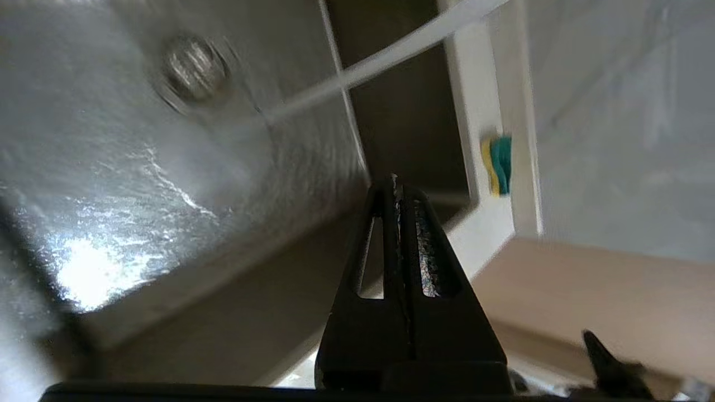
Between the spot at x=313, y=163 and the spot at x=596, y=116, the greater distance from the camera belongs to the spot at x=313, y=163.
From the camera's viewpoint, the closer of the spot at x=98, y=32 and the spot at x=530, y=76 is the spot at x=98, y=32.
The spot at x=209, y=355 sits 367 millimeters from the camera.
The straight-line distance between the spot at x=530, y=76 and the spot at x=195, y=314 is 572 millimeters.
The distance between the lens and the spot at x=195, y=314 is 445 millimeters.
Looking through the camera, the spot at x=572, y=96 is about 512 millimeters away.
